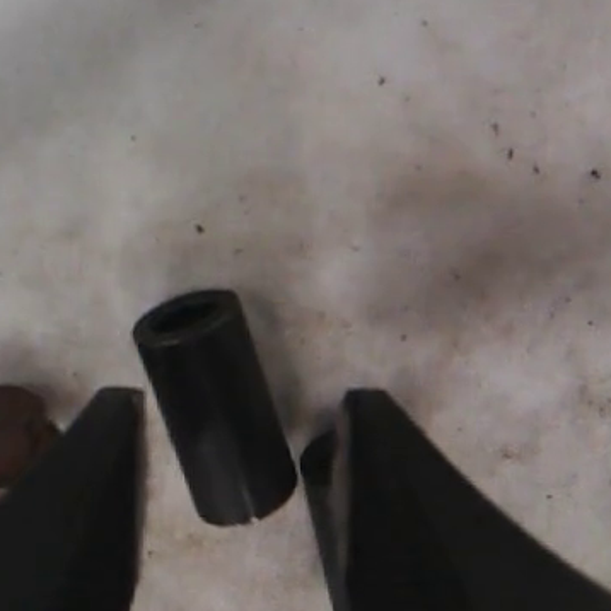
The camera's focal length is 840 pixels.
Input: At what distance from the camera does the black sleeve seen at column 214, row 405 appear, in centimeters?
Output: 12.9 cm.
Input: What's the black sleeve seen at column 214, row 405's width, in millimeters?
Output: 17 mm.
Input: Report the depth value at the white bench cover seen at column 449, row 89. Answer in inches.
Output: 5.3 in.
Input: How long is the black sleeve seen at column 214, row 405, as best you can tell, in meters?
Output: 0.037 m.
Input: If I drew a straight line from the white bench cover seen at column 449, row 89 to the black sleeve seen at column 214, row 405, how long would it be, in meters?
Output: 0.062 m.
